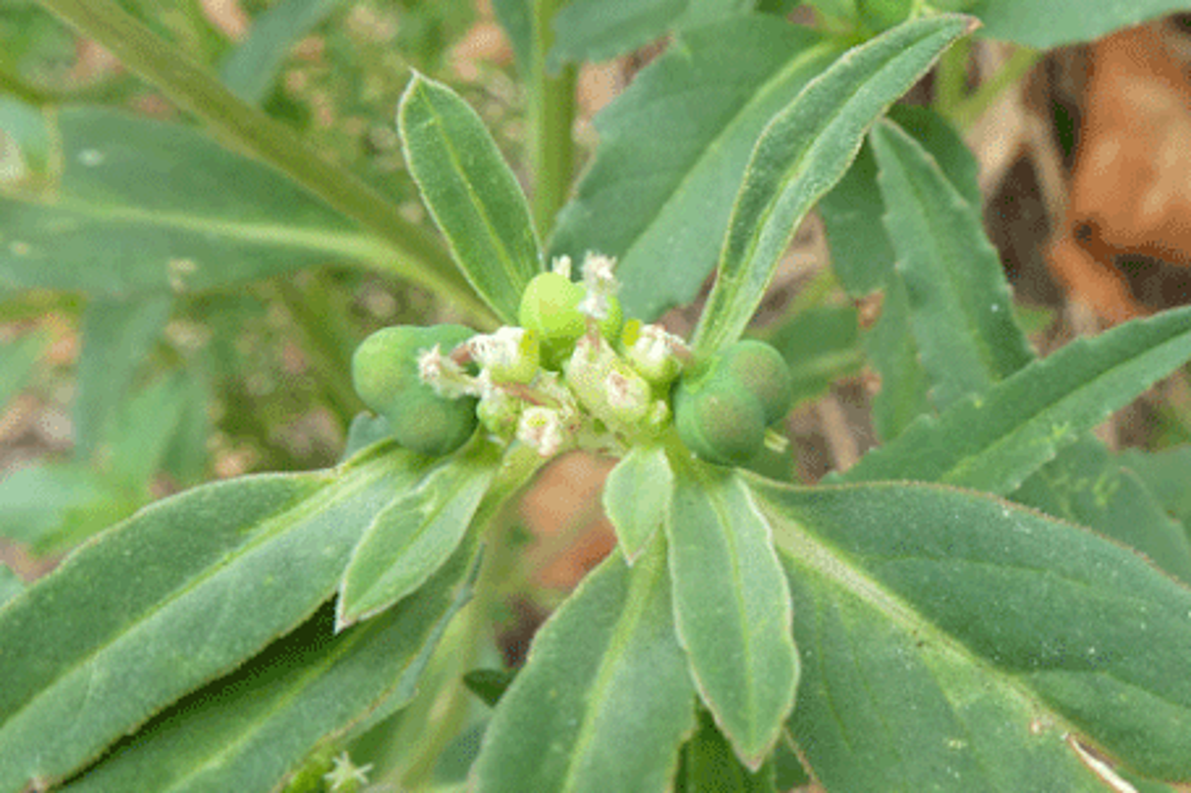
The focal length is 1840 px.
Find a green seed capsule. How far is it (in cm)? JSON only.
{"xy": [409, 391], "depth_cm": 6.8}
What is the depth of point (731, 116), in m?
0.08
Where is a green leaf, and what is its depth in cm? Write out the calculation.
Location: (810, 163)
Endpoints: (694, 349), (935, 17)
Span in the image = sqrt((935 - 694)^2 + (349 - 17)^2) = 410 px
Actual span ≈ 1.5 cm
Distance from the camera = focal length * actual span / span in the image = 1840 * 1.5 / 410 = 6.7 cm
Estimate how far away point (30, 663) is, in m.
0.07
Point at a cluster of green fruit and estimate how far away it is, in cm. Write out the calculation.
Location: (569, 383)
Endpoints: (354, 372), (789, 393)
Span in the image = sqrt((789 - 354)^2 + (393 - 372)^2) = 436 px
Actual span ≈ 1.6 cm
Distance from the camera = focal length * actual span / span in the image = 1840 * 1.6 / 436 = 6.8 cm
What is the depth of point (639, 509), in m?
0.07
